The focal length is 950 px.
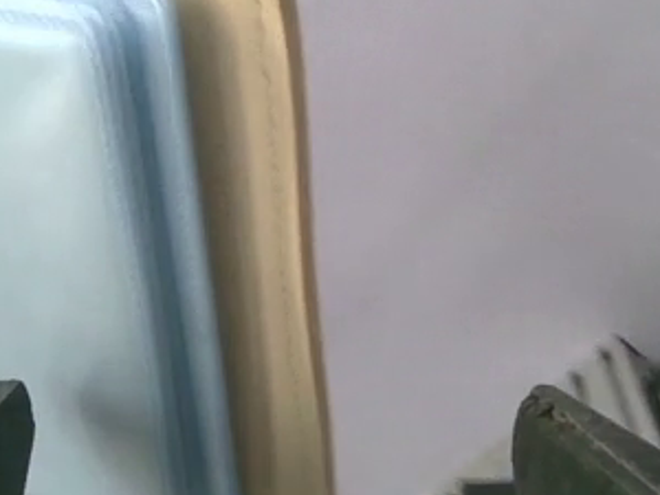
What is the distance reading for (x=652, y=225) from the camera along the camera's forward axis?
27.69 inches

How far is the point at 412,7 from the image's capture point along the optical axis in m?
0.650

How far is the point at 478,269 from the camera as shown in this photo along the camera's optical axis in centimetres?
72.8

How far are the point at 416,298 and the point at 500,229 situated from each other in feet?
0.274

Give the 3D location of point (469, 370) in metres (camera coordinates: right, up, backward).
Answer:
(0.111, -0.099, -0.766)

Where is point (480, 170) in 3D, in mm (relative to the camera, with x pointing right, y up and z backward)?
(108, 55, -695)

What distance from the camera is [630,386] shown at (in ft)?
2.282

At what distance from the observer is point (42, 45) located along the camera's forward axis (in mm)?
111

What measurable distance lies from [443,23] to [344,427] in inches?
13.46

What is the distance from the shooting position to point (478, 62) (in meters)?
0.662

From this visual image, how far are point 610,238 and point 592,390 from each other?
11.6 centimetres

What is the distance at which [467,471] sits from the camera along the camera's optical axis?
2.640ft

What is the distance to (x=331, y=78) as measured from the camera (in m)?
0.672

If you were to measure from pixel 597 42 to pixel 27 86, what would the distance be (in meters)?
0.589

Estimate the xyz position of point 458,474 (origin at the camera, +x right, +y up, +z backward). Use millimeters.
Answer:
(109, -194, -812)

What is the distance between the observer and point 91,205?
12.3 centimetres
